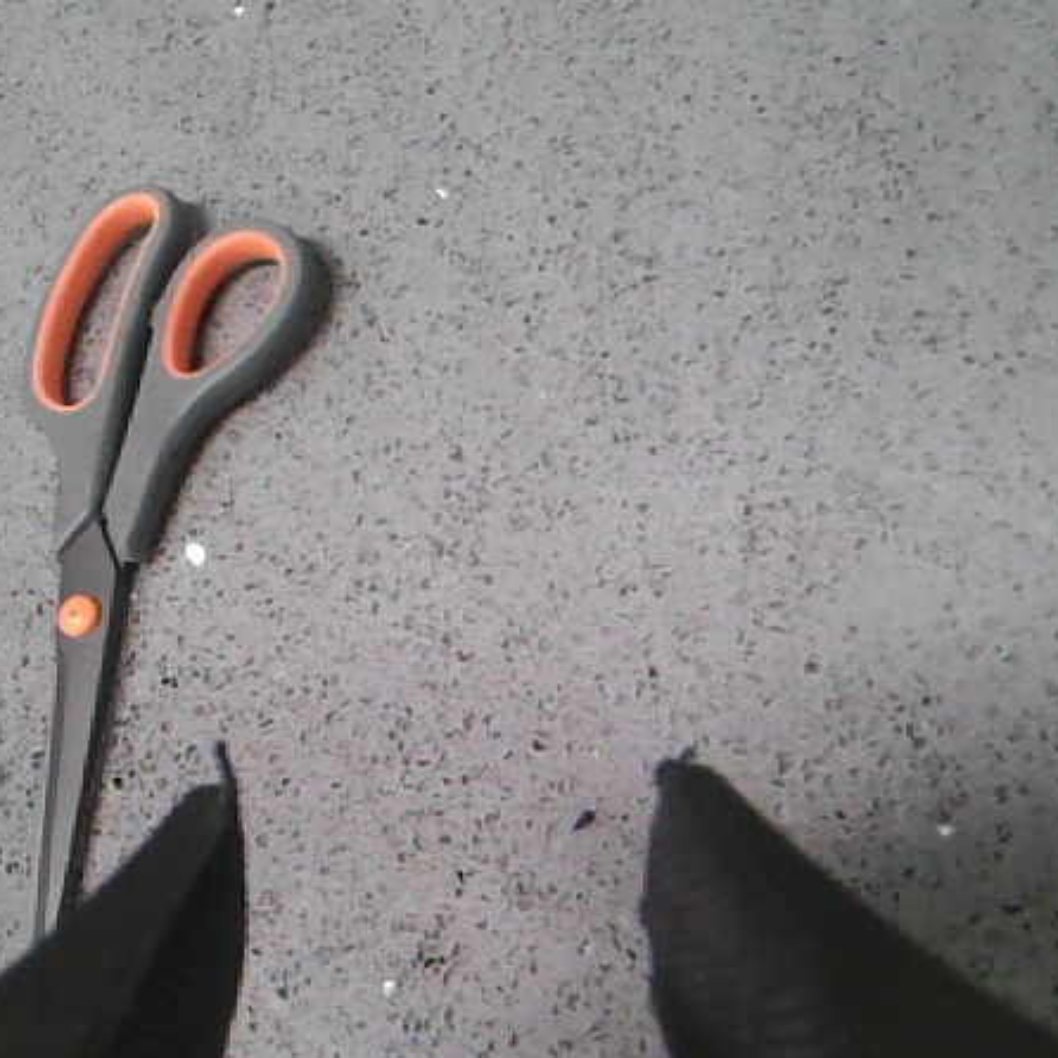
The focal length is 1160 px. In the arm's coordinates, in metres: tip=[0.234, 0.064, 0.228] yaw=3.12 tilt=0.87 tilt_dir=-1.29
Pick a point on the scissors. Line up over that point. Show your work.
Scissors: pixel (129, 437)
Where the gripper would land: (668, 968)
Error right in the picture ≈ -0.114 m
Error up in the picture ≈ 0.128 m
Picture right, in the arm's axes = (cos(yaw), sin(yaw)) = (cos(3.12), sin(3.12)) = (-1.000, 0.022)
Picture up, in the arm's axes = (-sin(yaw), cos(yaw)) = (-0.022, -1.000)
Move = error right · picture right + error up · picture up = -0.114 · (-1.000, 0.022) + 0.128 · (-0.022, -1.000) = (0.111, -0.131) m
New position = tip + move = (0.234, 0.064) + (0.111, -0.131) = (0.345, -0.067) m
Length of the move = √(0.111² + (-0.131)²) = 0.172 m
Lined up before the move (within 0.02 m)? 0.172 ≥ 0.02, so no
